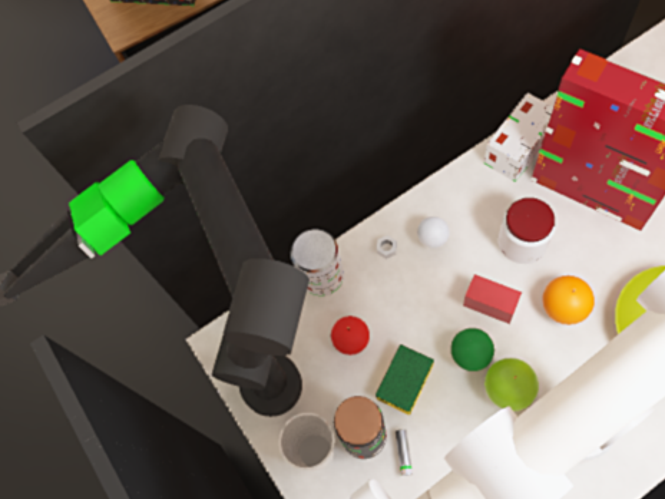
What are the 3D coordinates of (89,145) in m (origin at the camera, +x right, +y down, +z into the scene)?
(-0.363, -0.155, 1.063)

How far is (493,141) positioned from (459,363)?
1.251ft

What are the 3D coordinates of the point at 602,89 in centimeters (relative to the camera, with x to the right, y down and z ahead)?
(36.4, -21.5, 94.2)

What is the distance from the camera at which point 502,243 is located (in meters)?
1.138

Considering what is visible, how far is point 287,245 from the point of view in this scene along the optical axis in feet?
5.590

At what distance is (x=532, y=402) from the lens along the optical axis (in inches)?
40.32

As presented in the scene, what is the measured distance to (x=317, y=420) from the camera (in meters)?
1.007

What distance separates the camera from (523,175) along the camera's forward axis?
1222mm

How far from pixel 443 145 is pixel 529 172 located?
58.3 cm

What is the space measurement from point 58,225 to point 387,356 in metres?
0.524

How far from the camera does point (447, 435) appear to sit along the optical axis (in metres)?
1.058

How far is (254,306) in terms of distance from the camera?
69.2 centimetres

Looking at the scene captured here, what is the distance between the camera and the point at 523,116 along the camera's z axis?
1.192m

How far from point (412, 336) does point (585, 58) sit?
48.7cm
